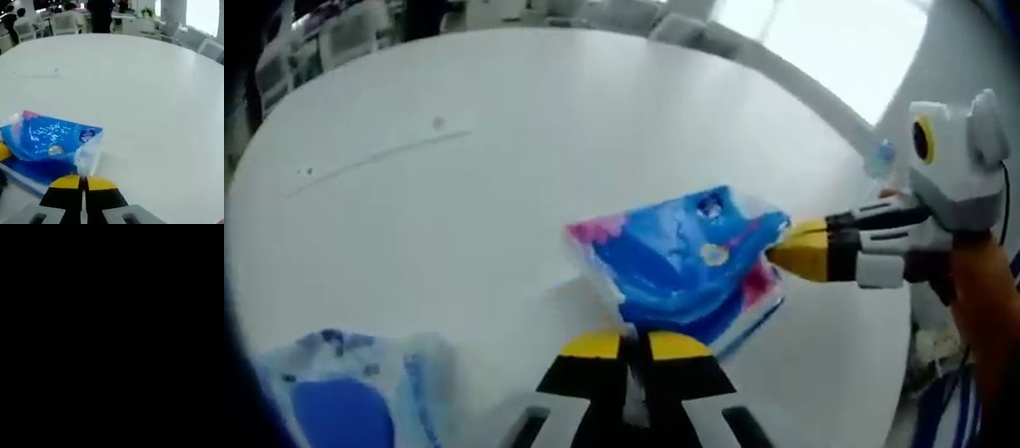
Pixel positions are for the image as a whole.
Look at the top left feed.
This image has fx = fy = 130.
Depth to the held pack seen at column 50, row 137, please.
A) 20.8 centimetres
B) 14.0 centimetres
B) 14.0 centimetres
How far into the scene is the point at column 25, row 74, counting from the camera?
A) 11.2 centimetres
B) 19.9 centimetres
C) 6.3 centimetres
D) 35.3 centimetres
D) 35.3 centimetres
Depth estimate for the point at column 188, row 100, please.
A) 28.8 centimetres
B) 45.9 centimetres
A) 28.8 centimetres
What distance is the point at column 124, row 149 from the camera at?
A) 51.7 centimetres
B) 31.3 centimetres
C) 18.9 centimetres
C) 18.9 centimetres
